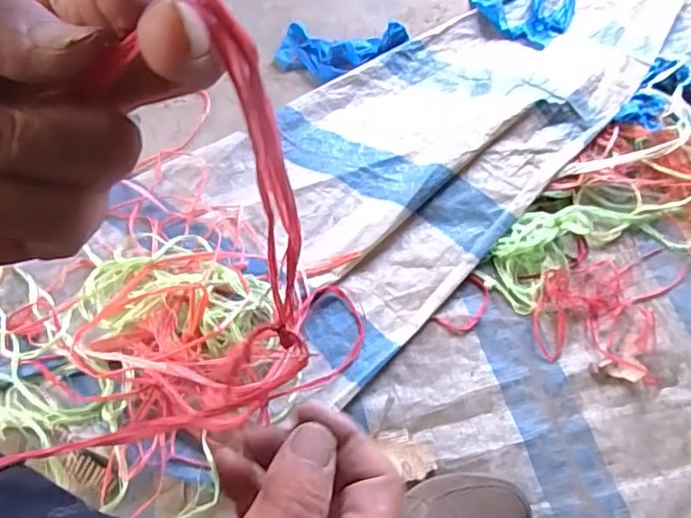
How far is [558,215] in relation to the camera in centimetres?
93.4

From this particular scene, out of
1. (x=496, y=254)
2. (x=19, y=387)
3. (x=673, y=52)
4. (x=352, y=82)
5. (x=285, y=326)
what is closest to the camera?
(x=285, y=326)

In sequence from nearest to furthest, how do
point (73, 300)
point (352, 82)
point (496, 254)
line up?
point (73, 300) → point (496, 254) → point (352, 82)

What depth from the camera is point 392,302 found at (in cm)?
86.3

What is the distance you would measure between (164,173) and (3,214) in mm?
859

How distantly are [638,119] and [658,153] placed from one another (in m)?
0.08

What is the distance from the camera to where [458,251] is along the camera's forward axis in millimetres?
908

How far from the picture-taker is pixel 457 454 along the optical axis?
2.506 feet

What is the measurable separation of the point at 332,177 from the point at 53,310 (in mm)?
486

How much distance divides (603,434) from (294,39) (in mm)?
911

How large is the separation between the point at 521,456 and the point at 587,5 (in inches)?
40.74

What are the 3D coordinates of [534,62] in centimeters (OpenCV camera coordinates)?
(36.6, -38.6, 112.0)

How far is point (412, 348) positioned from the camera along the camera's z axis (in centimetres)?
83.3

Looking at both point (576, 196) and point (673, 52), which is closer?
point (576, 196)

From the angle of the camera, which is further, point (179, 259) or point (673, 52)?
point (673, 52)

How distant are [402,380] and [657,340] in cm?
39.2

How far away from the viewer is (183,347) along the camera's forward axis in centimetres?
71.6

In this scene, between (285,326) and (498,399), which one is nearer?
(285,326)

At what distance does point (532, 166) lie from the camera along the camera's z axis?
3.211 ft

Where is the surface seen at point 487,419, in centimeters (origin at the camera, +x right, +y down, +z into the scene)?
(19.2, 21.8, 79.5)

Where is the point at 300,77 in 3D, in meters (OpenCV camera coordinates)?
(-0.094, -0.371, 1.123)

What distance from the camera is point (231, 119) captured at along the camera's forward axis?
116.3cm

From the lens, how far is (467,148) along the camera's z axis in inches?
38.13
